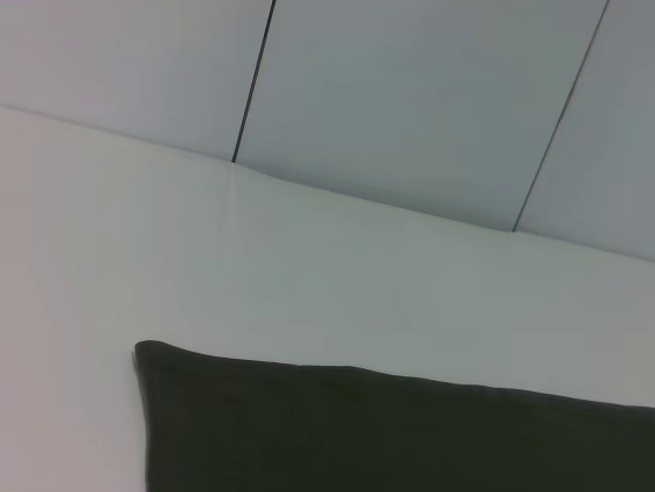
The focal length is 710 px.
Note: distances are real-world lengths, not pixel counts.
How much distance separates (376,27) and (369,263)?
30.8 centimetres

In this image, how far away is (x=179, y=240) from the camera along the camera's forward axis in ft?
1.924

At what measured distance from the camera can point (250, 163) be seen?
2.826 ft

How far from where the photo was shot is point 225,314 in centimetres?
48.7

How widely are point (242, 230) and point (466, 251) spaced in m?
0.276

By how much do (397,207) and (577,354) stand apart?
0.352 metres

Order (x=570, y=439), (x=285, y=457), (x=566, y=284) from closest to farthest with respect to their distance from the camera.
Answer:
(x=285, y=457)
(x=570, y=439)
(x=566, y=284)

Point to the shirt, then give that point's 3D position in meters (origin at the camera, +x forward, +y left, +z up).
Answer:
[417, 451], at (0.398, -0.050, -0.114)

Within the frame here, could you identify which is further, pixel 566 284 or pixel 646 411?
pixel 566 284

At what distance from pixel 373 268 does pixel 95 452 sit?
0.372 m

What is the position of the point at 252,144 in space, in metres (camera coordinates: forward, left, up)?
(0.853, 0.090, 0.122)

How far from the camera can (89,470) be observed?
31.3 cm

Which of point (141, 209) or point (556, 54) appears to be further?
point (556, 54)

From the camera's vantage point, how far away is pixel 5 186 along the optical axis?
591 millimetres

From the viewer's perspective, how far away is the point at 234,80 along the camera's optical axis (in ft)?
2.681

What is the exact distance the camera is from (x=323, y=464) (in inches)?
14.25

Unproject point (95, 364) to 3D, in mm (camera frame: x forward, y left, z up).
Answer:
(389, 127, -65)

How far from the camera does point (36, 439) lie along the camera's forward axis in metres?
0.320
